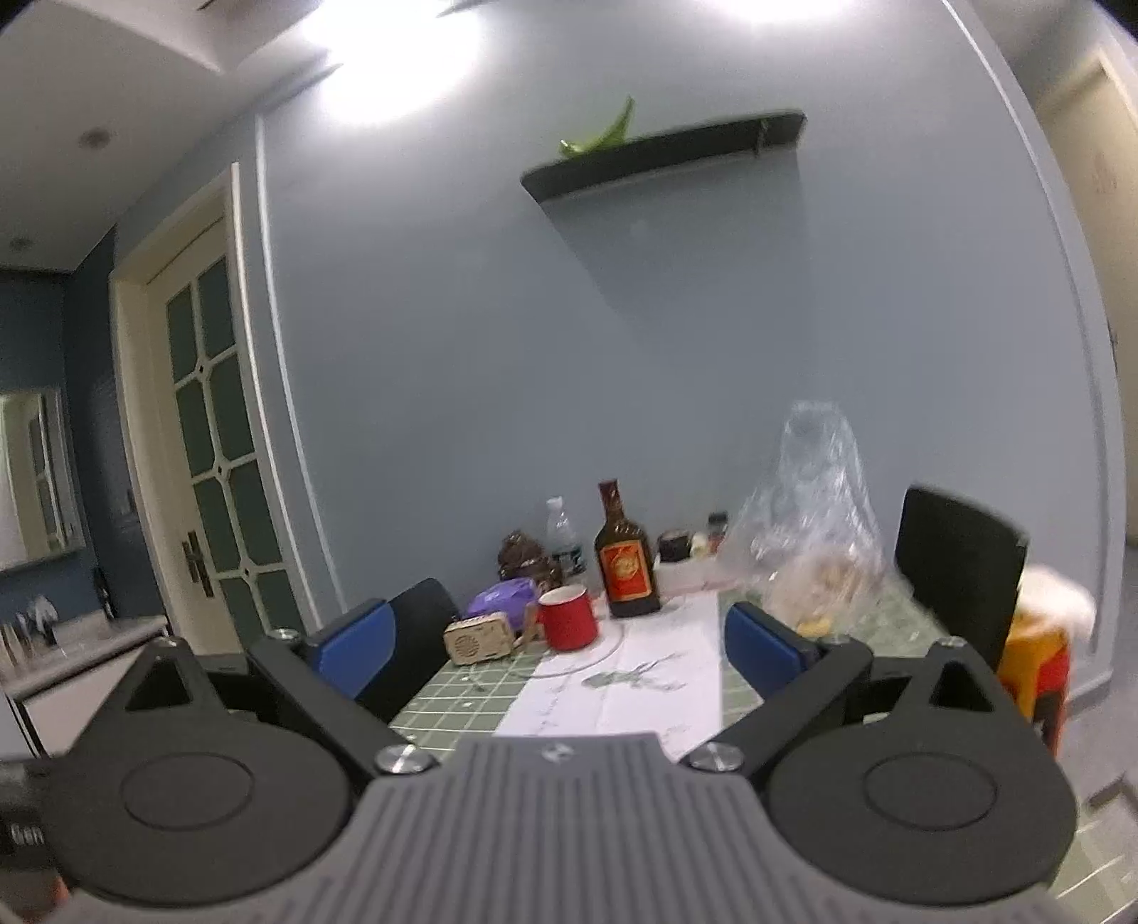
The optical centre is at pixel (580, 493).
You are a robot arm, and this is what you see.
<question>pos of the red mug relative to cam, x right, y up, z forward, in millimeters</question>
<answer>(10, -228, 851)</answer>
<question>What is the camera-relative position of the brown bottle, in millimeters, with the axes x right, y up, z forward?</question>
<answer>(109, -122, 933)</answer>
